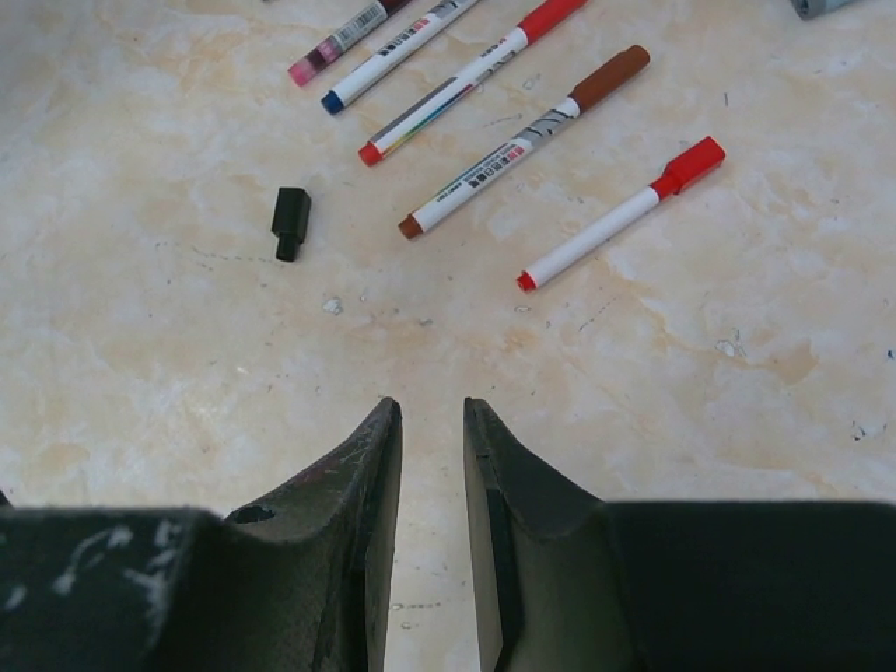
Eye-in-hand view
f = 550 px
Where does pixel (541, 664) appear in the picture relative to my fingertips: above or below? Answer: below
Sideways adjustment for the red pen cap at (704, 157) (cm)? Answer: right 11.5
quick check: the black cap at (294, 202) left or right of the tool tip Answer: left
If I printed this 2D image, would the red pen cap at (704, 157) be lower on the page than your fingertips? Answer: no
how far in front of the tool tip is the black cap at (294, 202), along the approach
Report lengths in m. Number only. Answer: 0.129
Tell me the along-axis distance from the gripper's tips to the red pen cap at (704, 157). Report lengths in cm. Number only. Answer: 13.0
